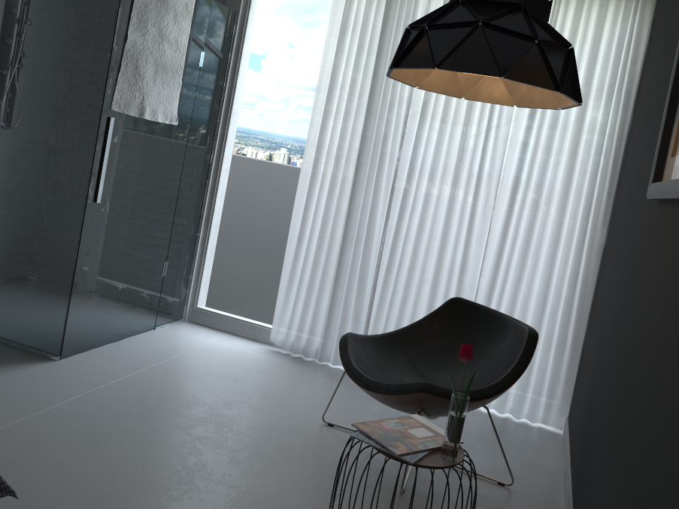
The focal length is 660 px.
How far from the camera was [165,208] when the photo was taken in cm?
405

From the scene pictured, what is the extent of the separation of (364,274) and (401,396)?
4.68 ft

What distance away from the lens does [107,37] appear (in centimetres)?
324

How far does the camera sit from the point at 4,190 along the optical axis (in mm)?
3502

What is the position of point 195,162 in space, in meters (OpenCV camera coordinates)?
(-0.93, -0.59, 4.24)

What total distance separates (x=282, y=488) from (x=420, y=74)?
5.37ft

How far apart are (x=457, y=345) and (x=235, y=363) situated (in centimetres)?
133

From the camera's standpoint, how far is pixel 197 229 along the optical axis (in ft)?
14.7

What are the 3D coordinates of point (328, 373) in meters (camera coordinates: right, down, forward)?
(-0.07, 0.71, 4.07)

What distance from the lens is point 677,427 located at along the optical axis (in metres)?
1.28

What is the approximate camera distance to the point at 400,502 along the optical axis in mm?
2690

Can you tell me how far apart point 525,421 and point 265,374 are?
4.97 ft

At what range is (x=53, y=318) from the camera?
346cm

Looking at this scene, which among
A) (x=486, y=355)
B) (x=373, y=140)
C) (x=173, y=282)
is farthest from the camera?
(x=173, y=282)

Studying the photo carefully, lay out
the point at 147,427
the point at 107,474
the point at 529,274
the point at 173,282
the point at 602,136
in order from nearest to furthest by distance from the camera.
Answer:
the point at 107,474 → the point at 147,427 → the point at 602,136 → the point at 529,274 → the point at 173,282

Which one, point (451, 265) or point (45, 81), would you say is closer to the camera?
point (45, 81)

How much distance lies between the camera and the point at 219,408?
3250 mm

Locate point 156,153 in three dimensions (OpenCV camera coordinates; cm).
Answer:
(-106, -58, 381)

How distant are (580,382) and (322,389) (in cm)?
137

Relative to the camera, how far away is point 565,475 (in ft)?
10.3

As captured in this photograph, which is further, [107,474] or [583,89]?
[583,89]

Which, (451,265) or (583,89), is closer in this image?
(583,89)

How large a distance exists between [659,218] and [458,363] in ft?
5.00
